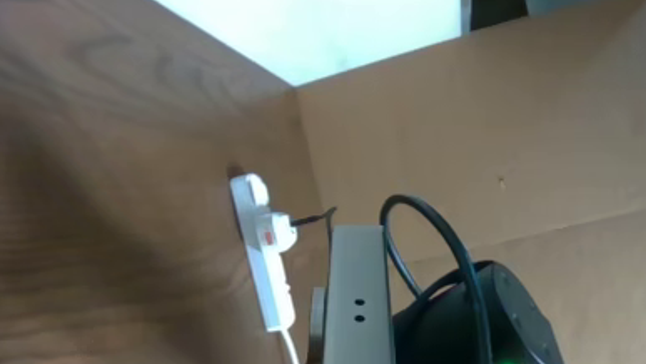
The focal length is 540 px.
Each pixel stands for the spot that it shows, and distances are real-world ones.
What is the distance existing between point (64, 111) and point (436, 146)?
750 millimetres

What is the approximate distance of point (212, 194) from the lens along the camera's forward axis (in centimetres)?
66.8

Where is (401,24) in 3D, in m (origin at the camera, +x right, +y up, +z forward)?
(0.134, 0.266, 0.925)

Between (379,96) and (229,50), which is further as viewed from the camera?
(379,96)

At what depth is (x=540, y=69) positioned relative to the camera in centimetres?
101.3

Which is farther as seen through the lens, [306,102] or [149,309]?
[306,102]

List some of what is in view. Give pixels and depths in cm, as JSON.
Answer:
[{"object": "phone", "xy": [359, 363], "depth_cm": 8.2}, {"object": "cardboard wall", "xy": [580, 162], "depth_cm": 97.9}]

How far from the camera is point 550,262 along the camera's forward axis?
3.235ft

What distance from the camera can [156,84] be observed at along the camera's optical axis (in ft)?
1.987

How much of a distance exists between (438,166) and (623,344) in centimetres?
47.9

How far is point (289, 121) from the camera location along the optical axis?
107.7cm

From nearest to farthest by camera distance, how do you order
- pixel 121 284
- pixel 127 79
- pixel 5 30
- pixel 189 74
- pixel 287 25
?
pixel 5 30
pixel 121 284
pixel 127 79
pixel 189 74
pixel 287 25

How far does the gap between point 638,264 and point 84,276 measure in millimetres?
923

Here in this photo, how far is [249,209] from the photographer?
713 millimetres

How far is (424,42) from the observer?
41.34 inches

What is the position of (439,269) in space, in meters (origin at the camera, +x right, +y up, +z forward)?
(0.226, -0.169, 1.027)

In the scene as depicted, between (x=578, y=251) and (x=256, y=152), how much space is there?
61.7 centimetres

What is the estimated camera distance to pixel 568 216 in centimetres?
98.1
